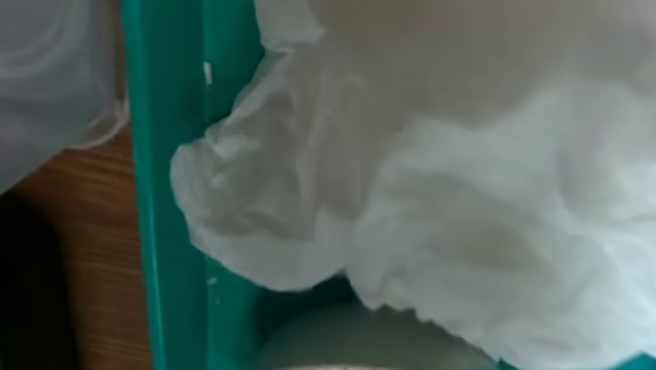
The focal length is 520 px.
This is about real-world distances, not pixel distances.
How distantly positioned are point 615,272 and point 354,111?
0.070 meters

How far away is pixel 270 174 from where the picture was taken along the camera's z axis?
12.7 centimetres

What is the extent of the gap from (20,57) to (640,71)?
0.163m

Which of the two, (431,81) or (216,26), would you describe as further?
(216,26)

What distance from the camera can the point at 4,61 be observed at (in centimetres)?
16.7

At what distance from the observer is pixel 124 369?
0.232 m

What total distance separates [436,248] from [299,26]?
0.054 m

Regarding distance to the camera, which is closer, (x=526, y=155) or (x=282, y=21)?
(x=526, y=155)

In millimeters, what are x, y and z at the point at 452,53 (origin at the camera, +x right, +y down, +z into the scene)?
(21, -22, 87)

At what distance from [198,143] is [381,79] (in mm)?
71

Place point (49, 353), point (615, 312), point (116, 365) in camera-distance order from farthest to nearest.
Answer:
1. point (116, 365)
2. point (49, 353)
3. point (615, 312)

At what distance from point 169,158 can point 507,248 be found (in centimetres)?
10.7

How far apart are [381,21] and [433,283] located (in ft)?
0.179

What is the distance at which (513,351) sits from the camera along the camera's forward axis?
0.119 metres

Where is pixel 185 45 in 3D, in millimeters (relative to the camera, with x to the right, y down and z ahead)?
(-39, -39, 156)

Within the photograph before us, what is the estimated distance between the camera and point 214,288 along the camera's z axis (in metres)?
0.199

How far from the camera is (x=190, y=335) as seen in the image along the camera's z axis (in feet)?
0.667

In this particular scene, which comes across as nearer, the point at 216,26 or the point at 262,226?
the point at 262,226

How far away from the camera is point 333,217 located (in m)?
0.106

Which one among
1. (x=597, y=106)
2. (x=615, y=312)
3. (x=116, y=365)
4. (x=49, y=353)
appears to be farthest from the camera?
(x=116, y=365)

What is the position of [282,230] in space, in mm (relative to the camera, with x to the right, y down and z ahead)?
(-10, 11, 124)

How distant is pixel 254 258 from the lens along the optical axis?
0.136 m

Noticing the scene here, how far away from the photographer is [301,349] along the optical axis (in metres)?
0.152
